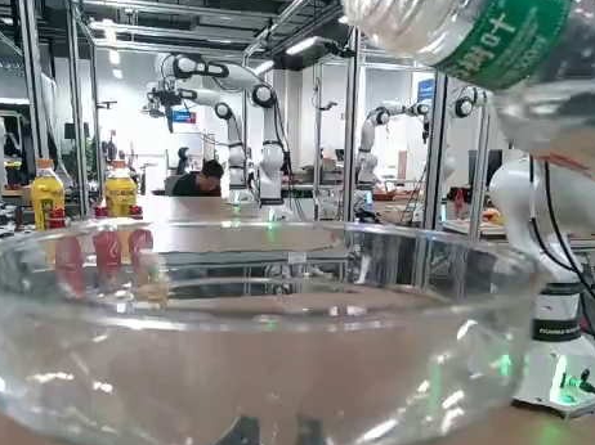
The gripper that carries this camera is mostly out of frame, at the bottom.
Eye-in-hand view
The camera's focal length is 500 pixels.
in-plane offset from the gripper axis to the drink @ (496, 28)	right by 0.108 meters, then up by 0.169 meters
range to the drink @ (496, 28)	0.264 meters
